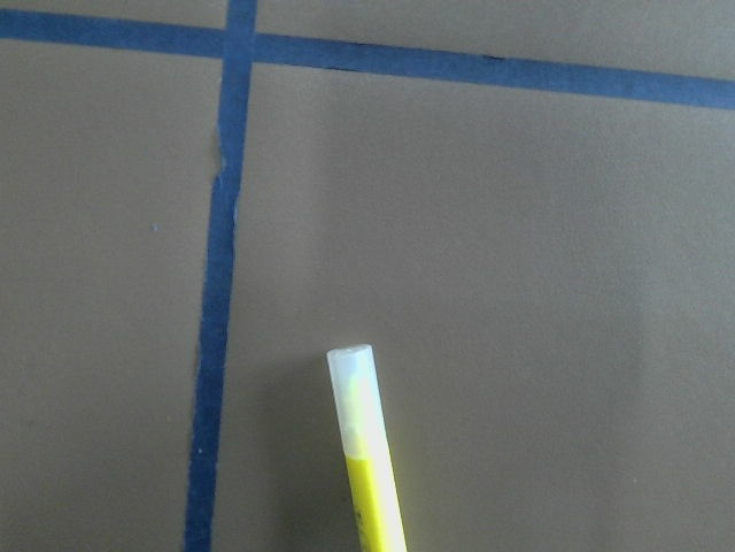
Input: depth of the surface at 126,454
Output: 18.9 cm
Input: I'd like the distance from the camera to the surface at 461,446.
Output: 19.1 cm
Input: Depth to the surface at 533,454, please.
Output: 19.2 cm
Input: Work out how far the surface at 10,236 is from the camera's viewpoint.
Output: 18.6 cm
Input: How far does the surface at 38,291 lie from the point of view of this shot?
Output: 18.7 cm
